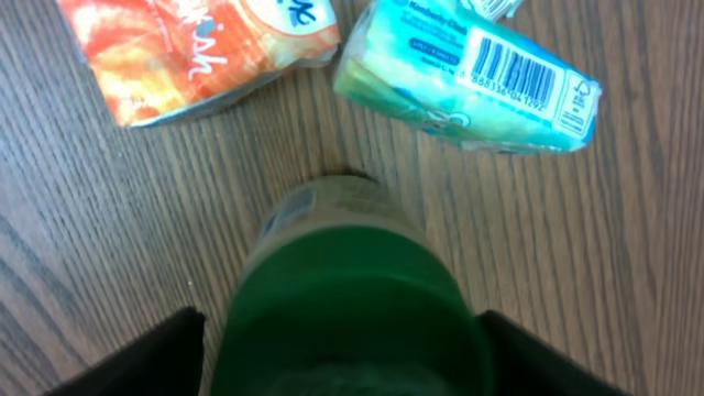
Check whether the teal foil packet at (x=441, y=69) sits less than 4 cm away from the jaw tips. Reply YES or NO. NO.
